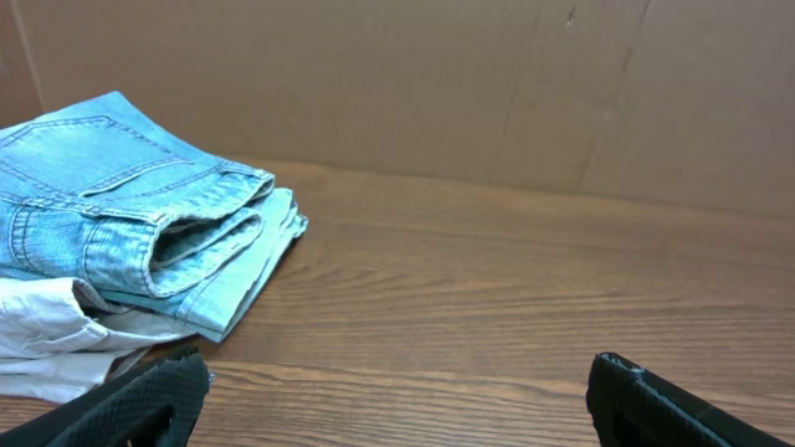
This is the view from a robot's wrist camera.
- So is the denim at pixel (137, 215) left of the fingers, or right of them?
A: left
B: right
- A
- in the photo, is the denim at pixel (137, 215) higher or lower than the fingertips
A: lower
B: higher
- B
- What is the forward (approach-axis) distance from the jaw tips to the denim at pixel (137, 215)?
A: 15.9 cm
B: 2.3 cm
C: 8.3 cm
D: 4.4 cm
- A
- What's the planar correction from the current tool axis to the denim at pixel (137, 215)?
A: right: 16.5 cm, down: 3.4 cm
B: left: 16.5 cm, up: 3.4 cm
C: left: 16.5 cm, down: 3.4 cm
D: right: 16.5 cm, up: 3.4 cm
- C
